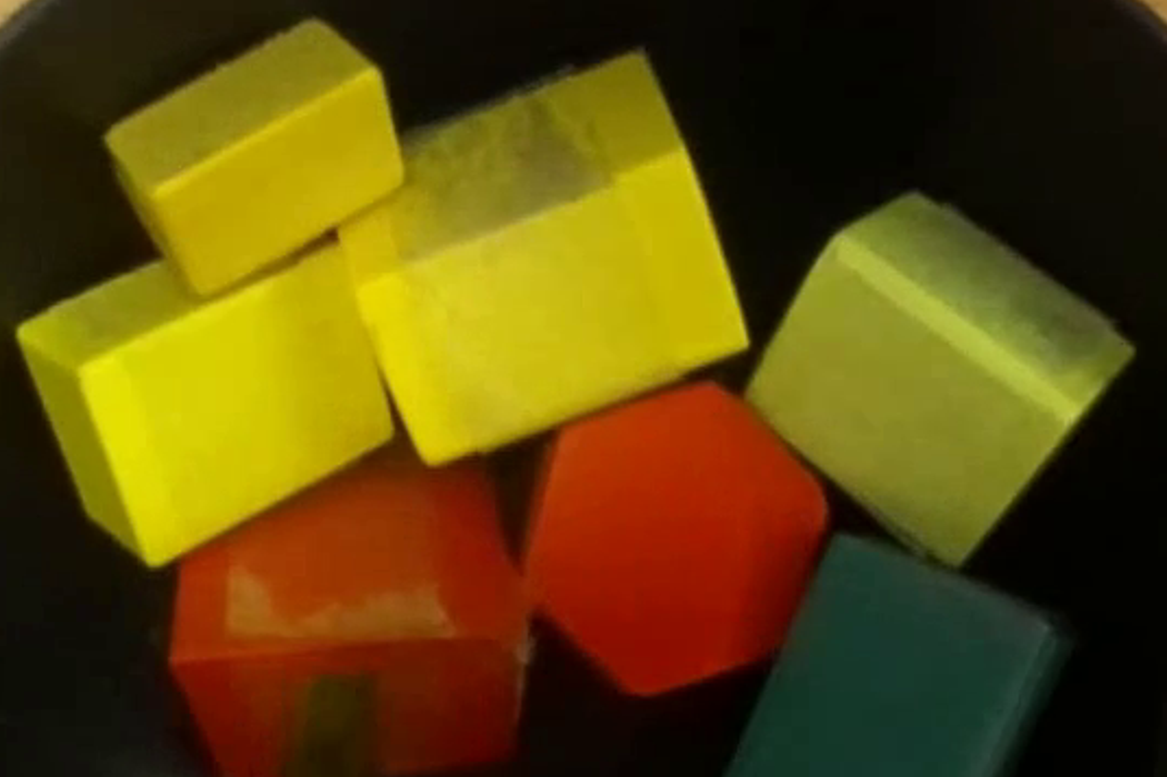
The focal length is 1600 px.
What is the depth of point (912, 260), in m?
0.19
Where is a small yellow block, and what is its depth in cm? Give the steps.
Location: (258, 164)
Edges: (144, 222), (385, 90)
Size in the image = √((385 − 144)² + (222 − 90)²) = 275 px
Real size ≈ 2.9 cm
Depth = focal length × real size ÷ size in the image = 1600 × 2.9 ÷ 275 = 16.9 cm
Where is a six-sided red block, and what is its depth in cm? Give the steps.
Location: (677, 542)
Edges: (529, 588), (823, 490)
Size in the image = √((823 − 529)² + (588 − 490)²) = 310 px
Real size ≈ 3.8 cm
Depth = focal length × real size ÷ size in the image = 1600 × 3.8 ÷ 310 = 19.6 cm
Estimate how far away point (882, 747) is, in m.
0.20
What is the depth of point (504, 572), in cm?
19.3
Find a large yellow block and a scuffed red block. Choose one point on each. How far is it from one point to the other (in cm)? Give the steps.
Large yellow block: at (542, 258), depth ≈ 18.1 cm
Scuffed red block: at (358, 572), depth ≈ 18.8 cm
Difference across the image ≈ 4.1 cm
Depth difference = 18.8 − 18.1 = 0.7 cm
Distance = √(difference across the image² + depth difference²) = √(4.1² + 0.7²) = 4.2 cm
